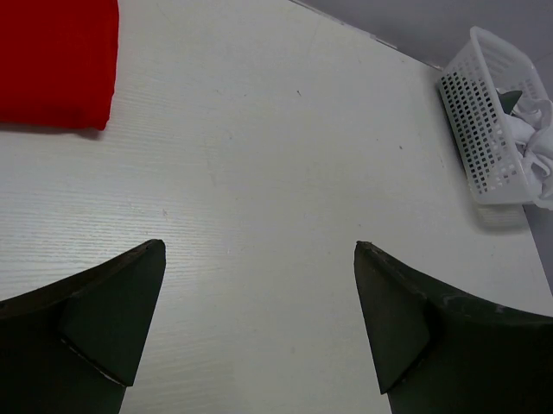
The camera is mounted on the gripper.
The fingertips would come level with the cloth located at <58, 43> after a forward move of 21.6 cm.
The horizontal offset in the image from the tool tip to the cloth located at <58, 43> is 18.1 cm left.
